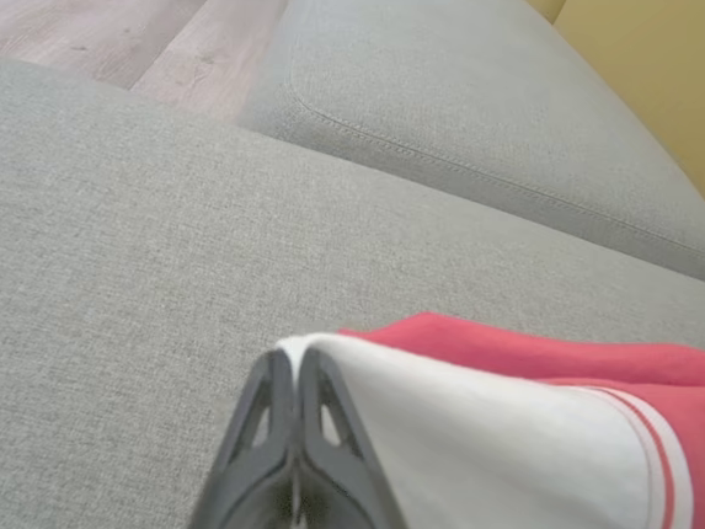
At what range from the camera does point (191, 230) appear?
29.0cm

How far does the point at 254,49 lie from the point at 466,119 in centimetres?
117.9

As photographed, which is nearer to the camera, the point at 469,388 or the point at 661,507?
the point at 469,388

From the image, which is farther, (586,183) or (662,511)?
(586,183)

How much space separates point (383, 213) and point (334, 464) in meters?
0.306

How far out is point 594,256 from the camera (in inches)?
17.16

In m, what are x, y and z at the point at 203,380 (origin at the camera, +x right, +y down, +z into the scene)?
(-0.056, 0.044, 0.219)

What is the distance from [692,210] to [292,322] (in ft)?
2.010

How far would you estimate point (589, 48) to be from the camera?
1.330m

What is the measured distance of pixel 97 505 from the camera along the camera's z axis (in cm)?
17.0

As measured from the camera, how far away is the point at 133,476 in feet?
0.593

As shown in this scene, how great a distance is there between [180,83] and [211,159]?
108.2cm

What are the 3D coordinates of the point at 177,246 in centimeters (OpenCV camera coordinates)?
(-8.2, -0.8, 27.7)

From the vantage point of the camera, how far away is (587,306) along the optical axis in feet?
1.174

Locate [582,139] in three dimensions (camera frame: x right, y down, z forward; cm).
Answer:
(25.4, -13.8, 71.1)

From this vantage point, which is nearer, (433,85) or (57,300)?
(57,300)

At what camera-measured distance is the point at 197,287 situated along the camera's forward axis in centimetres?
25.8

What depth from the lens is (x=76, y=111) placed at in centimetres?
36.1

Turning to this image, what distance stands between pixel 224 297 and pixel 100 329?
2.20 inches

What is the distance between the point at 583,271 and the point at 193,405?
0.285 metres

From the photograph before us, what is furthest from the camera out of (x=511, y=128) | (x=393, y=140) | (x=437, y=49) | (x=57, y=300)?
(x=437, y=49)

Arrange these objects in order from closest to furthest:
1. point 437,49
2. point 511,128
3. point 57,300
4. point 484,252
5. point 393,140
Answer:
1. point 57,300
2. point 484,252
3. point 393,140
4. point 511,128
5. point 437,49

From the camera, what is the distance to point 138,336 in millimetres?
225
